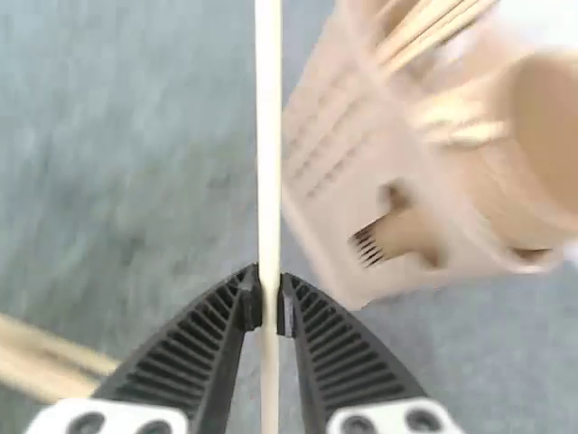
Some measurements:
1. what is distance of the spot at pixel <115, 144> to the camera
~30.3 cm.
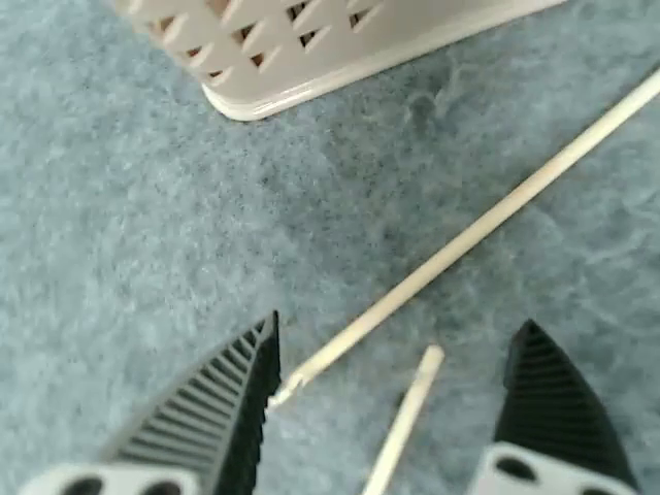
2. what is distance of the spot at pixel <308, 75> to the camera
~14.5 cm.
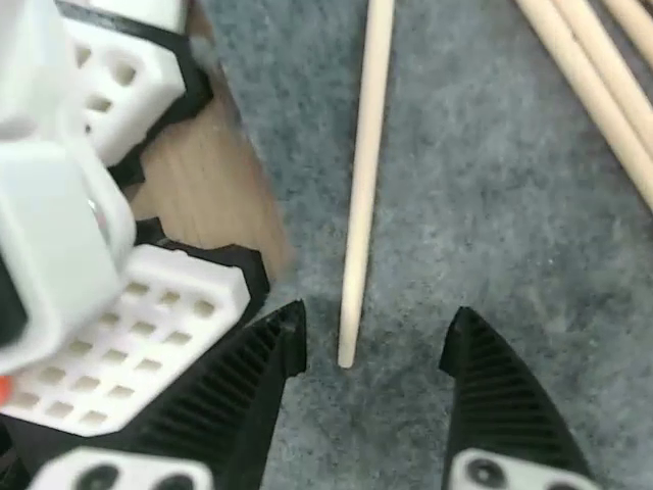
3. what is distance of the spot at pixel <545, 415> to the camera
~8.9 cm.
